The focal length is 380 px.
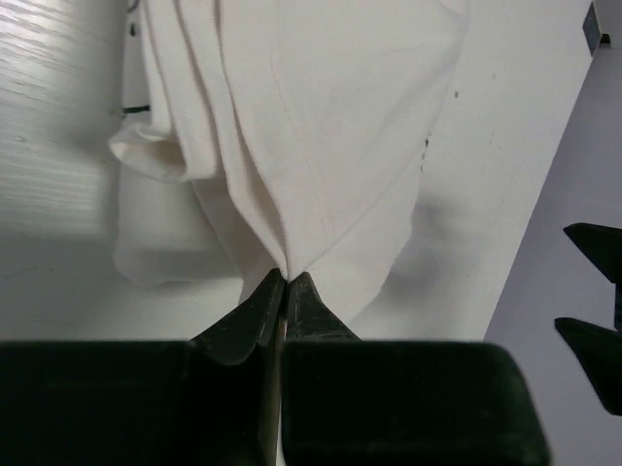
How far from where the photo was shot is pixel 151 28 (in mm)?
130

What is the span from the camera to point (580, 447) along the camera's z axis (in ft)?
2.102

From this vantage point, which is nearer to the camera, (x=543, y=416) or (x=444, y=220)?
(x=444, y=220)

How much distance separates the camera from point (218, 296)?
229mm

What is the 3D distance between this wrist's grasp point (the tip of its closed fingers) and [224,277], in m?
0.086

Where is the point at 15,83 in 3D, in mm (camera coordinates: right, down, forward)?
(-102, -54, 133)

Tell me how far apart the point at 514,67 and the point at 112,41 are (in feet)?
1.347

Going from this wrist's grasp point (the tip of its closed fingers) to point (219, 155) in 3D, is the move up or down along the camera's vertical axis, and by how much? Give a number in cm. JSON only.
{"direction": "up", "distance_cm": 4.9}

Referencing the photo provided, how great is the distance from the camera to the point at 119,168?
16.6cm

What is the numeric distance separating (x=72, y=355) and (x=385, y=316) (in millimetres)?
375

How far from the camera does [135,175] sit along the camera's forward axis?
171mm

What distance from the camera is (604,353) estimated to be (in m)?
0.228

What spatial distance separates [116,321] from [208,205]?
7.5cm

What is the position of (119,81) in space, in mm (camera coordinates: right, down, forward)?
(-76, -64, 155)

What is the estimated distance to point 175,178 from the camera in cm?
14.8

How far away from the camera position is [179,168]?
15.0cm

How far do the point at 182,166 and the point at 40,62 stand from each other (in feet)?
0.199

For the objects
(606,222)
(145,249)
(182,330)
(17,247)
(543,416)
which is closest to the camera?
(17,247)

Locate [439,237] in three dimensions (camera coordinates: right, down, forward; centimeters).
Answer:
(14.8, 0.1, 41.3)

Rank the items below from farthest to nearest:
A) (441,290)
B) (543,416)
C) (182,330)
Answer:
(543,416) > (441,290) > (182,330)

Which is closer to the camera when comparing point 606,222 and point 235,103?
point 235,103

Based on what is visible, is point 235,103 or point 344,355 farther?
point 235,103

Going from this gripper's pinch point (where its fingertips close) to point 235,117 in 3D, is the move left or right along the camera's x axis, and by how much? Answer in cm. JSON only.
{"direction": "left", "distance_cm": 2.2}

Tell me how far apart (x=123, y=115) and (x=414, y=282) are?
13.01 inches

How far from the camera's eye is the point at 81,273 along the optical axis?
170 millimetres

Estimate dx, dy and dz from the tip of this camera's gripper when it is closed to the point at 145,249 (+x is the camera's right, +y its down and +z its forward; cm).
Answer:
(-7.2, -1.1, 3.6)

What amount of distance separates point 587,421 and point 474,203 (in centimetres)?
48.3
